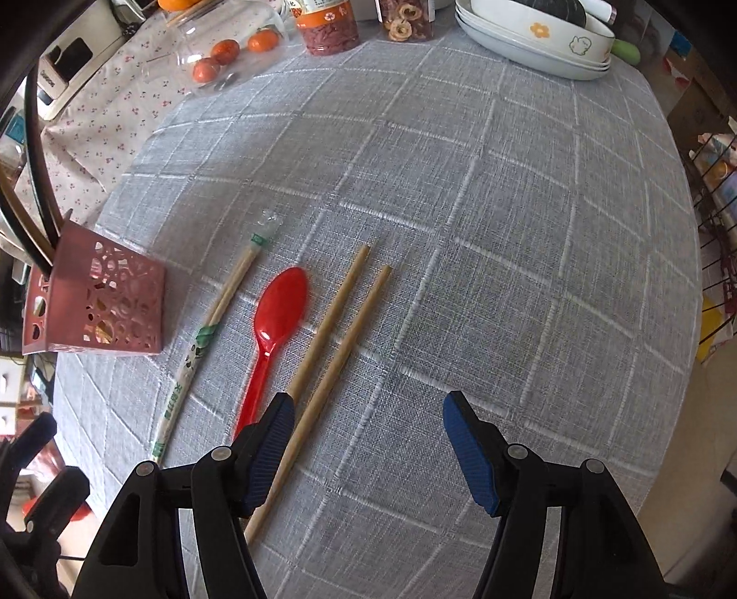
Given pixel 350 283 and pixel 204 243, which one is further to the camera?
pixel 204 243

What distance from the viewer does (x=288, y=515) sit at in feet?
0.438

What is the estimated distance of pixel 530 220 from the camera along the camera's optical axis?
5.38 inches

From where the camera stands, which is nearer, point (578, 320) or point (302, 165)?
point (578, 320)

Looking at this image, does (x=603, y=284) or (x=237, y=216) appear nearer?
(x=603, y=284)

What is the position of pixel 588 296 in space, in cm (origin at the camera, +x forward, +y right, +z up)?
(12.5, 12.3, 1.5)

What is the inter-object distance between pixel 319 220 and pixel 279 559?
0.215 metres

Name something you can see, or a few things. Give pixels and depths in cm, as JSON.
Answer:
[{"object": "grey tablecloth", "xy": [506, 208], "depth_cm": 14.0}, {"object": "glossy red spoon", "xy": [271, 322], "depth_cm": 14.1}]

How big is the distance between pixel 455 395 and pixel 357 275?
77 millimetres

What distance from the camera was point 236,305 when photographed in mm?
156

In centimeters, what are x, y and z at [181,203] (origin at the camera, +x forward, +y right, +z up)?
(17.9, -15.4, 9.9)

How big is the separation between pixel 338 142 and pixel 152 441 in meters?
0.256

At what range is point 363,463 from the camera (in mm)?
132

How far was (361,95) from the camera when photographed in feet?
0.550

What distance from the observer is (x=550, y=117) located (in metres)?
0.142

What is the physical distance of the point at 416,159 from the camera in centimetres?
15.2

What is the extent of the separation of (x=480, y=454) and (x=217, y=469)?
0.077m

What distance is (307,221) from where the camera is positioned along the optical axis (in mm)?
157
